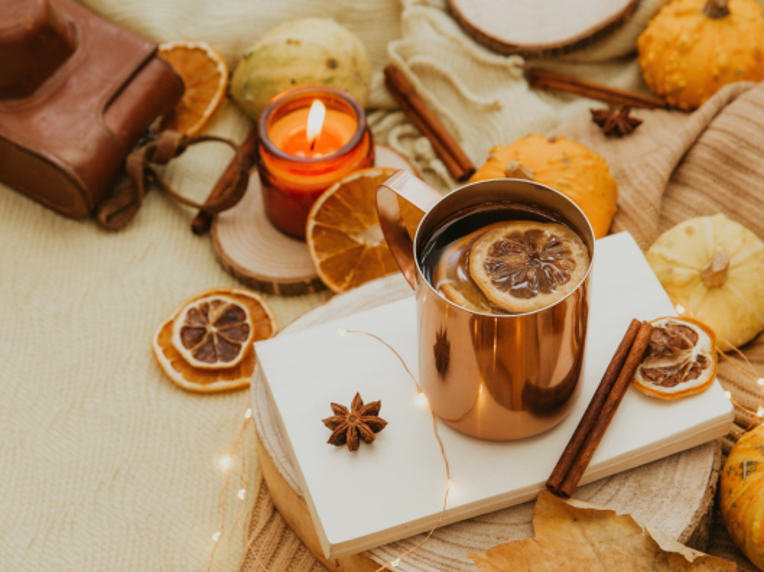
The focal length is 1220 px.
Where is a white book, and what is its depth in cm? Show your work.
Location: (477, 467)
Opposite edges: (291, 449), (715, 380)
Size in the image = √((715 − 291)² + (449 − 380)²) = 430 px
Actual size ≈ 21.3 cm
Depth = focal length × actual size ÷ size in the image = 1220 × 21.3 ÷ 430 = 60.4 cm
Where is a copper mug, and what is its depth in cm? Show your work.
Location: (483, 344)
Opposite edges: (405, 171), (529, 436)
Size in the image = √((529 − 405)² + (436 − 171)²) = 293 px
Actual size ≈ 13.4 cm
Depth = focal length × actual size ÷ size in the image = 1220 × 13.4 ÷ 293 = 55.8 cm
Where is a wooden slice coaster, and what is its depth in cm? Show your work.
Location: (451, 543)
Opposite edges: (269, 487), (702, 543)
Size in the image = √((702 − 269)² + (543 − 487)²) = 437 px
Actual size ≈ 21.7 cm
Depth = focal length × actual size ÷ size in the image = 1220 × 21.7 ÷ 437 = 60.6 cm
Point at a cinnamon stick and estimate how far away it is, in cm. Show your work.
Location: (592, 410)
Opposite edges: (552, 493), (637, 319)
Size in the image = √((637 − 552)² + (493 − 319)²) = 194 px
Actual size ≈ 9.4 cm
Depth = focal length × actual size ÷ size in the image = 1220 × 9.4 ÷ 194 = 59.1 cm
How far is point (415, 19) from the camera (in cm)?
88.7
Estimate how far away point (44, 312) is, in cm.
82.3
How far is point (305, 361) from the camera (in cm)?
64.6
